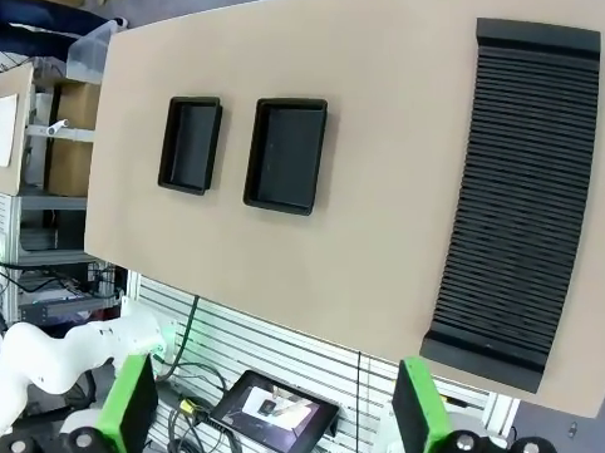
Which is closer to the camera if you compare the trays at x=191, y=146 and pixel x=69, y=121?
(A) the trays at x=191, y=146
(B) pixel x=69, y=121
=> (A)
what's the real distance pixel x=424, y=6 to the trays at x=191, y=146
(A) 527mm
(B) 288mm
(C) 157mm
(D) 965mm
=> (A)
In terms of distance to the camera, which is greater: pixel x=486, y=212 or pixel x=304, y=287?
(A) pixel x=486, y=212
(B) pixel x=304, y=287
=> (B)
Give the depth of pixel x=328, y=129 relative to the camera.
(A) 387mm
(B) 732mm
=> (B)
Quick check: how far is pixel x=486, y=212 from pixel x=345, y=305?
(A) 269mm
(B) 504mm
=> (A)
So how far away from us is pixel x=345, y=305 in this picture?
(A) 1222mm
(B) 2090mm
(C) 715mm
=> (C)
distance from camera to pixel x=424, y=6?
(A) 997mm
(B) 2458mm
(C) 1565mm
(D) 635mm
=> (D)
